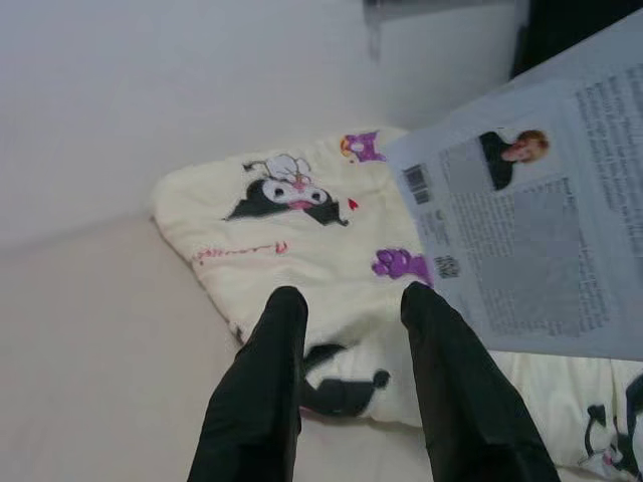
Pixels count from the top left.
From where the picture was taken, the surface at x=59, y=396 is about 0.47 m away.
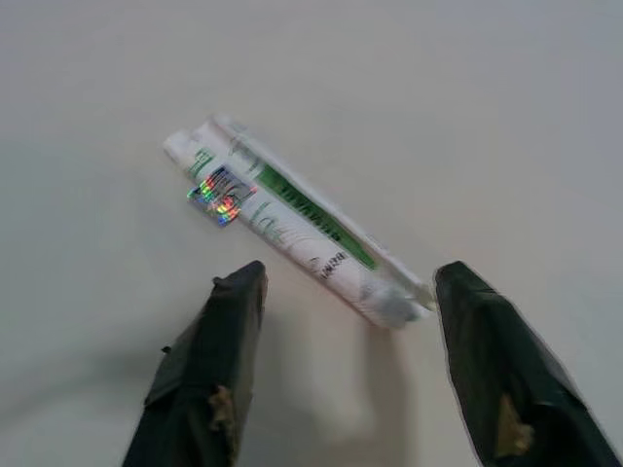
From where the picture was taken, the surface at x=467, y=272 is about 0.10 m away.
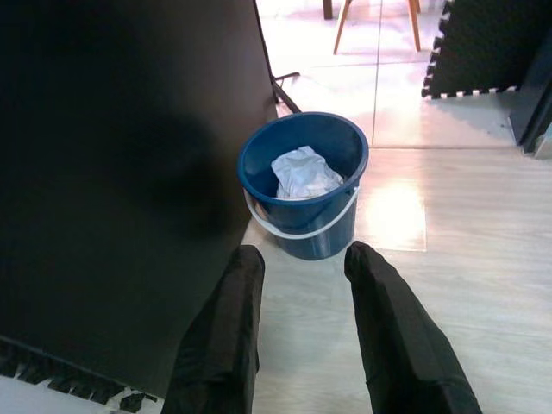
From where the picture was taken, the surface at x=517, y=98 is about 1.06 m away.
